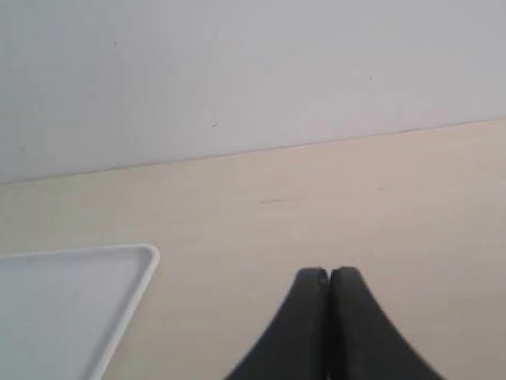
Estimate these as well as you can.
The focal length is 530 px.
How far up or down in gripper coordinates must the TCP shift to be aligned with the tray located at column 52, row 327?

down: 20.7 centimeters

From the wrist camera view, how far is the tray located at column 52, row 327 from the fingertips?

40.1 centimeters

